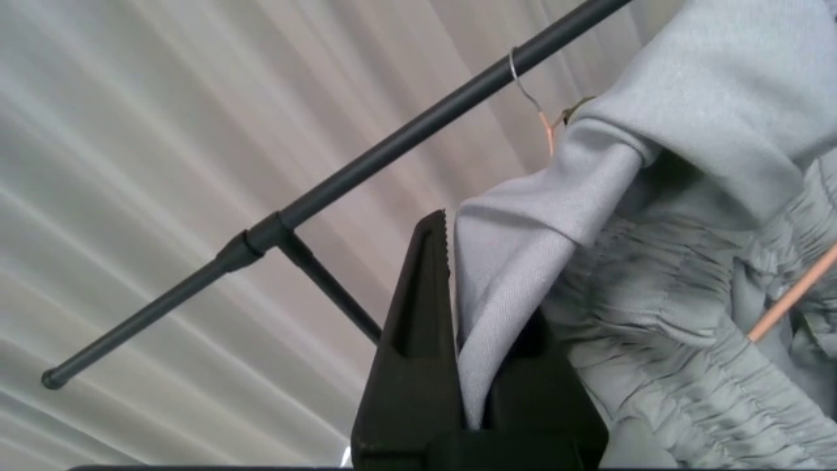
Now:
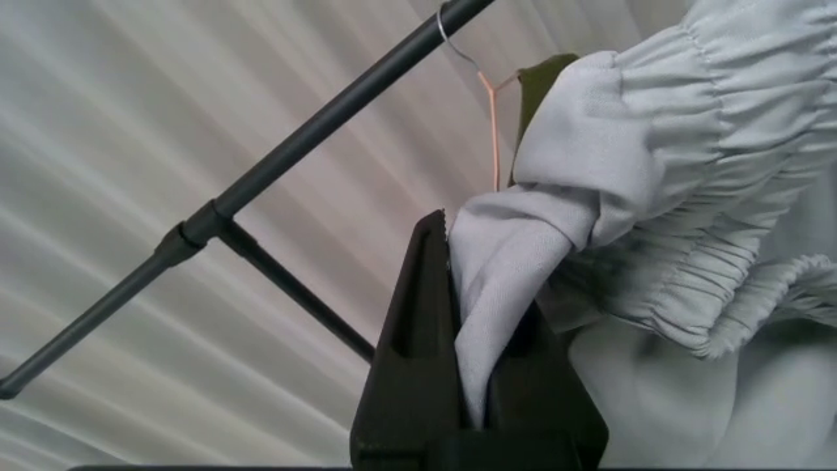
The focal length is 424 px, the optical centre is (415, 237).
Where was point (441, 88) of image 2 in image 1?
hidden
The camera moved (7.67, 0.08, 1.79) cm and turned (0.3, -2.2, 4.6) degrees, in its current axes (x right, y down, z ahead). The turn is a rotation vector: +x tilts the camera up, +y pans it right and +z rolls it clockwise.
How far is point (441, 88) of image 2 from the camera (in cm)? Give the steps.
In image 1: hidden, so can't triangulate
Depth by eye ~ 105.1 cm
